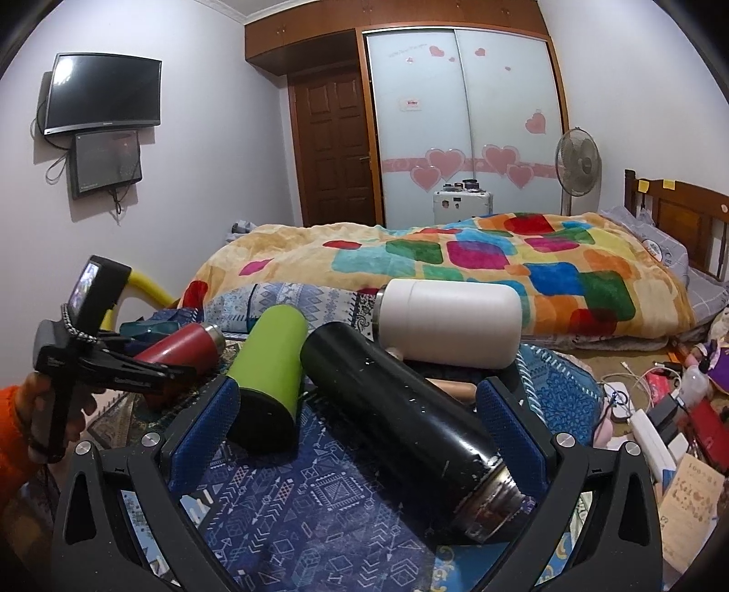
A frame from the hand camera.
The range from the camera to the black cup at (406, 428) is six inches.
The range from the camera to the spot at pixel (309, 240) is thirty-five inches.
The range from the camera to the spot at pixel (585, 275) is twenty-one inches.
